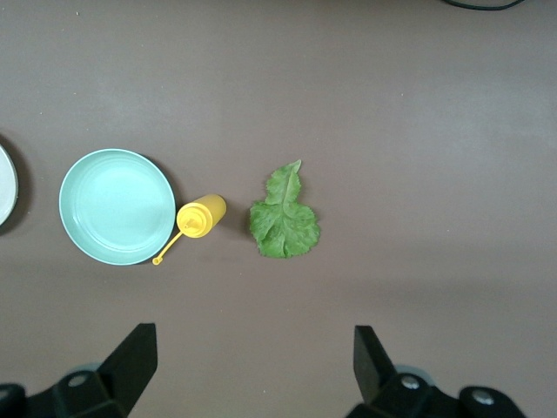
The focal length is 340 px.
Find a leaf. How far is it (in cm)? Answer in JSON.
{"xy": [285, 230], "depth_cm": 57.7}
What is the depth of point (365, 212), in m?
0.583
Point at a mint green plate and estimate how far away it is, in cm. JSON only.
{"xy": [117, 198], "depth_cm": 58.1}
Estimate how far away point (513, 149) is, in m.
0.560
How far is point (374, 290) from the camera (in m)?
0.603
